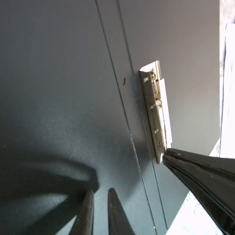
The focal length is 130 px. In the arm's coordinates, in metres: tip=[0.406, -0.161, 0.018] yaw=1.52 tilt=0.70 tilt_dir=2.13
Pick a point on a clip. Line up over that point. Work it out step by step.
Clip: at (157, 114)
Going straight down, the gripper lands at: (95, 192)
Error right in the picture ≈ 0.060 m
Error up in the picture ≈ 0.054 m
Picture right, in the arm's axes = (cos(yaw), sin(yaw)) = (cos(1.52), sin(1.52)) = (0.051, 0.999)
Picture up, in the arm's axes = (-sin(yaw), cos(yaw)) = (-0.999, 0.051)
Move = error right · picture right + error up · picture up = 0.060 · (0.051, 0.999) + 0.054 · (-0.999, 0.051) = (-0.051, 0.063) m
Goal = tip + move = (0.406, -0.161) + (-0.051, 0.063) = (0.355, -0.098) m
Distance to move = √((-0.051)² + 0.063²) = 0.081 m
Lined up before the move (within 0.02 m)? 0.081 ≥ 0.02, so no
